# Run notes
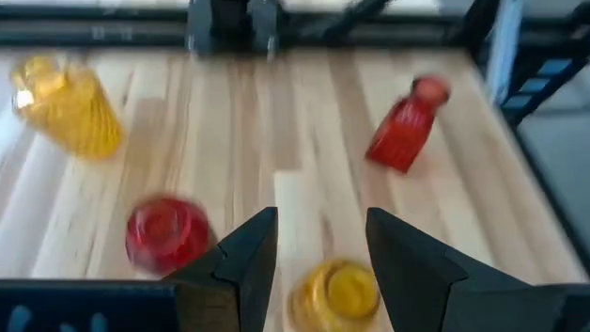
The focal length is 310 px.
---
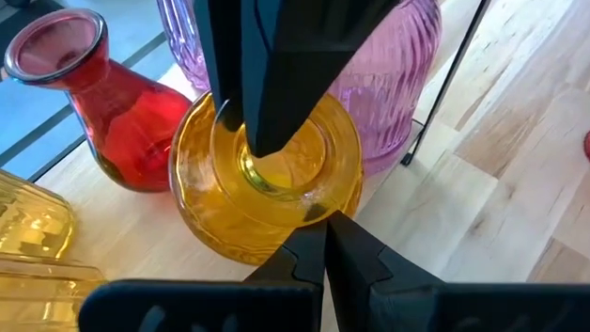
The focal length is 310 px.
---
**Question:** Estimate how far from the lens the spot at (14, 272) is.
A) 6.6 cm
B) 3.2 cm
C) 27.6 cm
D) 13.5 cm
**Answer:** D) 13.5 cm

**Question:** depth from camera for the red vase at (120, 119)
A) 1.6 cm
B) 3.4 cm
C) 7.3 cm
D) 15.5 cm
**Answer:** D) 15.5 cm

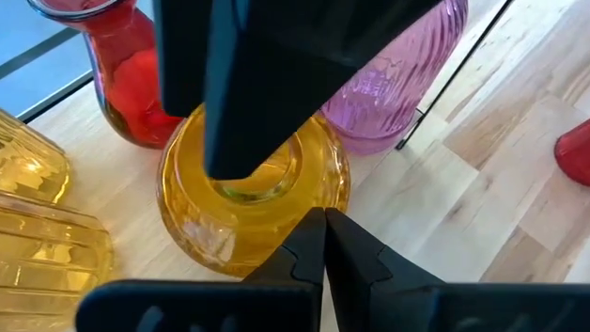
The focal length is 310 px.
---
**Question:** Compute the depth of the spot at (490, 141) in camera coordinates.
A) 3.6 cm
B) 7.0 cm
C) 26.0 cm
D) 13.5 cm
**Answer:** C) 26.0 cm

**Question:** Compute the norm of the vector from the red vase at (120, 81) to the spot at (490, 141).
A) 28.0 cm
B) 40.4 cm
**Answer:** A) 28.0 cm

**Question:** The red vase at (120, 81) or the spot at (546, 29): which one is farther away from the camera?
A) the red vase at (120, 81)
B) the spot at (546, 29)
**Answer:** B) the spot at (546, 29)

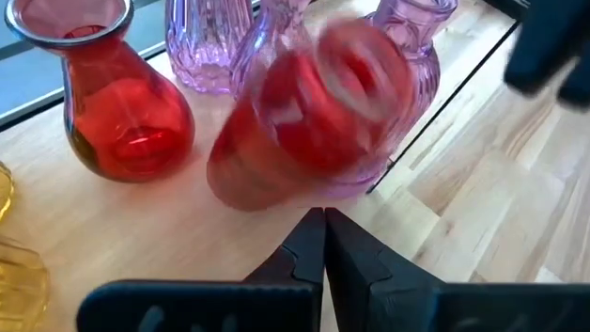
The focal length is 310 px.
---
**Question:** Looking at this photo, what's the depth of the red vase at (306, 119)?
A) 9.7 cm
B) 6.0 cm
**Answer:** A) 9.7 cm

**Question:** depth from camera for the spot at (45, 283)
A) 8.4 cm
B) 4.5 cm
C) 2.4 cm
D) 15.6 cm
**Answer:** D) 15.6 cm

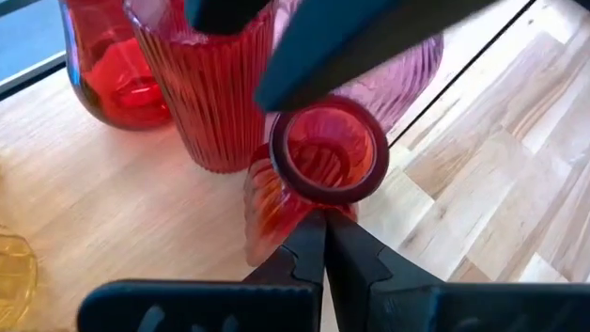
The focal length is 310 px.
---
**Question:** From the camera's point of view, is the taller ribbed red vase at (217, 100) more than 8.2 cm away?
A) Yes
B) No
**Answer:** A) Yes

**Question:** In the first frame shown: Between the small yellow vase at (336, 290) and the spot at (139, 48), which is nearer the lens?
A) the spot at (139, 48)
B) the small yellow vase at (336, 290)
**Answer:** B) the small yellow vase at (336, 290)

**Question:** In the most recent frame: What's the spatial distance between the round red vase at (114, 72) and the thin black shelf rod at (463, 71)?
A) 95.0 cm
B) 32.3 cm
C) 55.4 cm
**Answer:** B) 32.3 cm

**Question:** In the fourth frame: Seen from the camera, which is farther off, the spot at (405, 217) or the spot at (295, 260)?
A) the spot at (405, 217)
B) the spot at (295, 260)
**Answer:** A) the spot at (405, 217)

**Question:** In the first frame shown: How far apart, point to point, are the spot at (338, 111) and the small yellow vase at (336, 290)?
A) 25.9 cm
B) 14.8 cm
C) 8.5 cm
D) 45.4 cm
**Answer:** A) 25.9 cm

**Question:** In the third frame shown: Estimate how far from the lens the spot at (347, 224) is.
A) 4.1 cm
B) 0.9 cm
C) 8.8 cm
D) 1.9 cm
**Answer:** C) 8.8 cm

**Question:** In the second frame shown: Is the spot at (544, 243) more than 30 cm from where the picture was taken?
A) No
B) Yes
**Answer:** A) No

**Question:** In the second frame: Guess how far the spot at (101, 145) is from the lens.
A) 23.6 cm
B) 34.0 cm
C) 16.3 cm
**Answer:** C) 16.3 cm

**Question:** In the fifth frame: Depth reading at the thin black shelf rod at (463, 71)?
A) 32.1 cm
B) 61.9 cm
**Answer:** A) 32.1 cm

